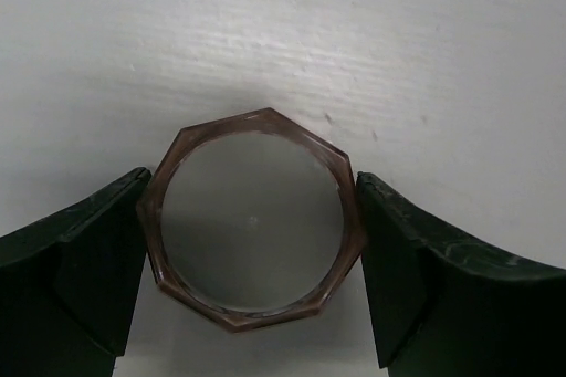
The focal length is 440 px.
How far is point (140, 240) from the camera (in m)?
0.132
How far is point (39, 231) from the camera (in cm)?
9.1
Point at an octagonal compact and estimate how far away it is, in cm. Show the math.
Position in the image: (248, 210)
Edges: (147, 245), (355, 196)
Apparent size = sqrt((355 - 147)^2 + (245 - 196)^2) = 214 px
Actual size ≈ 6.1 cm
Depth = focal length * actual size / apparent size = 440 * 6.1 / 214 = 12.5 cm
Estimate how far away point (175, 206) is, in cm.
12.4
